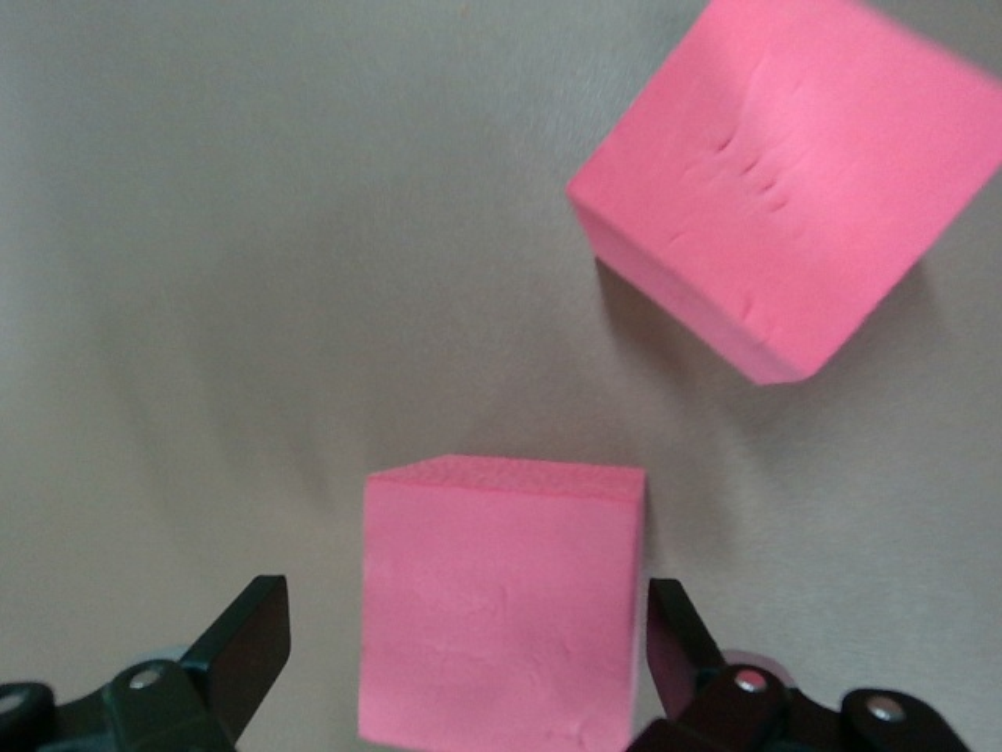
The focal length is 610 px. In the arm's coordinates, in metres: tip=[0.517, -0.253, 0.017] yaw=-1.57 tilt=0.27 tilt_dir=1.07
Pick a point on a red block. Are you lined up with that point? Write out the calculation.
Red block: at (501, 621)
Going straight down, the gripper lands at: (467, 612)
Error right in the picture ≈ 0.019 m
Error up in the picture ≈ 0.010 m
Picture right, in the arm's axes = (cos(yaw), sin(yaw)) = (cos(-1.57), sin(-1.57)) = (0.001, -1.000)
Picture up, in the arm's axes = (-sin(yaw), cos(yaw)) = (1.000, 0.001)
Move = error right × picture right + error up × picture up = 0.019 × (0.001, -1.000) + 0.010 × (1.000, 0.001) = (0.010, -0.019) m
New position = tip + move = (0.517, -0.253) + (0.010, -0.019) = (0.527, -0.272) m
Length of the move = √(0.010² + (-0.019)²) = 0.021 m
Lined up (within 0.02 m)? 0.021 ≥ 0.02, so no
